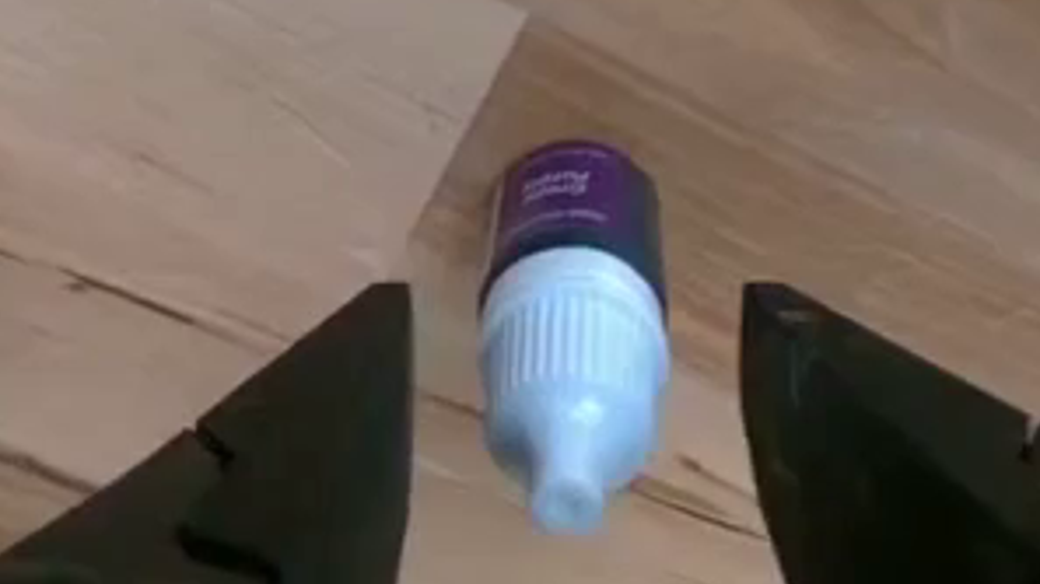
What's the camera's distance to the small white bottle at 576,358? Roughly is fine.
4 inches
